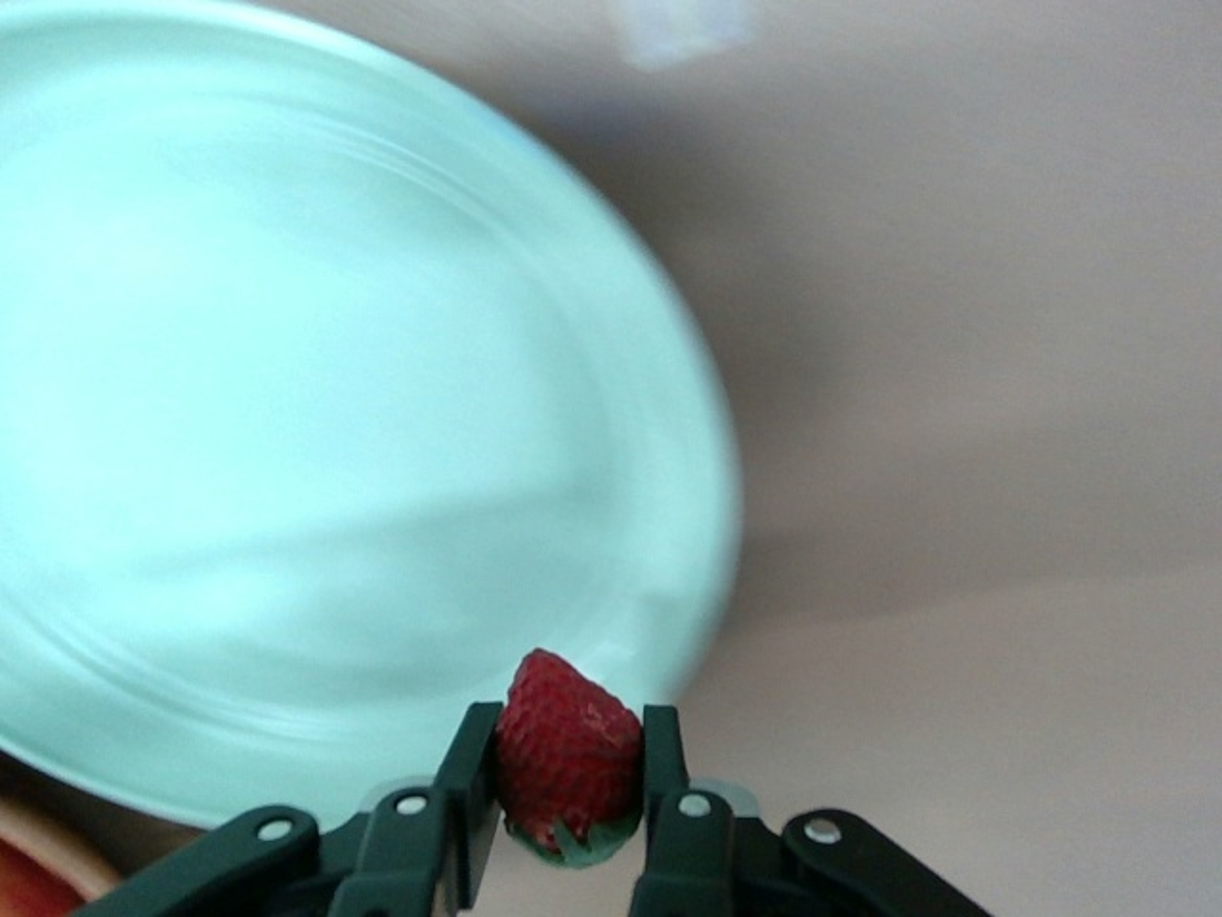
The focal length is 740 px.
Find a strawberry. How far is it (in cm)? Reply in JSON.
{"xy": [566, 736], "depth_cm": 13.4}
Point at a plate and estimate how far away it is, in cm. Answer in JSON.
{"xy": [367, 425], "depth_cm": 16.8}
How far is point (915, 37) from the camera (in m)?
0.140
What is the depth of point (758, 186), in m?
0.152
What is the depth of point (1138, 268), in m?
0.162
